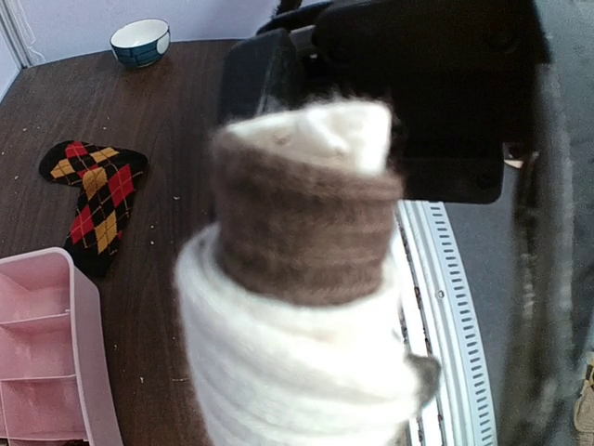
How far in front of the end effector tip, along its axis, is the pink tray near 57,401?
About 0.075 metres.
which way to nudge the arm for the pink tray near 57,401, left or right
Left.
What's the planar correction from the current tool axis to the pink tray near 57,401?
Left: 0.282 metres, down: 0.186 metres.
